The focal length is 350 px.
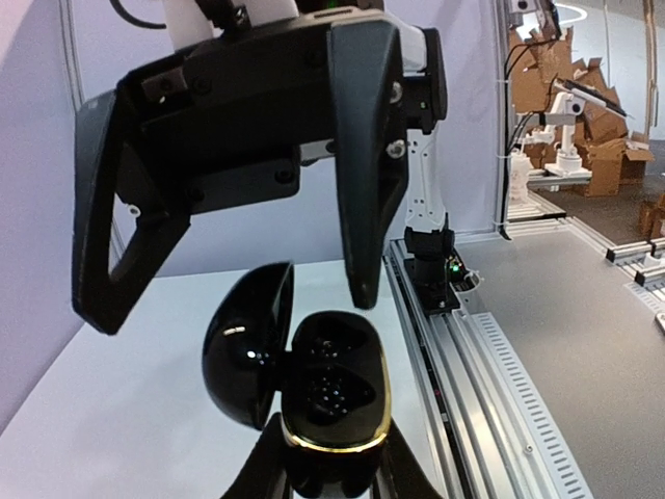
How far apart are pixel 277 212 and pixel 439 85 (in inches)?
20.48

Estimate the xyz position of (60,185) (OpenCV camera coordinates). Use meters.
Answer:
(-0.630, -0.138, 0.659)

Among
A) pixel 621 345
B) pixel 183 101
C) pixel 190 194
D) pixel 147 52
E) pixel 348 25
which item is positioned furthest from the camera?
pixel 147 52

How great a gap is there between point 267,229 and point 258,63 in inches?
30.16

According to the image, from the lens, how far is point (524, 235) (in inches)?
32.31

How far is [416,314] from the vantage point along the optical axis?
1.989 ft

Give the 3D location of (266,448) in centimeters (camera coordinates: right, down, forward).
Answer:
(-1.5, 4.8, 7.3)

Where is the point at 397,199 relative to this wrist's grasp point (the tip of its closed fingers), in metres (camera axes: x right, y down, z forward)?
(0.023, -0.068, 0.027)

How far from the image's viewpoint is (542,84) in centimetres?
300.0

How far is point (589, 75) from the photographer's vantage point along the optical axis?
294.6 cm

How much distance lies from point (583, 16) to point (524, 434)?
15.593ft

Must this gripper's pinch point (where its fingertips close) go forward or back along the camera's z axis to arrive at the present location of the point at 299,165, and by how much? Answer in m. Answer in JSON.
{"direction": "forward", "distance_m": 0.047}

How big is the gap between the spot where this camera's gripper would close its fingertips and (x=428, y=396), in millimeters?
402

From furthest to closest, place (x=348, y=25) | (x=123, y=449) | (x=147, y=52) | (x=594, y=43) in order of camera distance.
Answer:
(x=594, y=43)
(x=147, y=52)
(x=123, y=449)
(x=348, y=25)

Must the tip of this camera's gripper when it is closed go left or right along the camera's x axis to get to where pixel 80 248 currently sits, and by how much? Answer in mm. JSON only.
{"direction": "left", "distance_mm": 68}

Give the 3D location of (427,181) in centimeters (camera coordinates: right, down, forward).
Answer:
(15.0, -9.7, 52.4)

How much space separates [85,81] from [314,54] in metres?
0.916

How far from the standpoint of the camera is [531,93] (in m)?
3.047

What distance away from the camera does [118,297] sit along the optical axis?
3.58 inches

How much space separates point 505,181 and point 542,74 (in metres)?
3.247

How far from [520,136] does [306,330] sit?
0.844 meters

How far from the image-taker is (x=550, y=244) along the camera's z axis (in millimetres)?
758

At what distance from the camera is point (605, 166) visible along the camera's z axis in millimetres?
2860

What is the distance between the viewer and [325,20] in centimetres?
9.7

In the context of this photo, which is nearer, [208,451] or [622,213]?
[208,451]

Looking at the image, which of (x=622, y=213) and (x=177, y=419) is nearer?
(x=177, y=419)

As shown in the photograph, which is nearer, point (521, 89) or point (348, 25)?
point (348, 25)
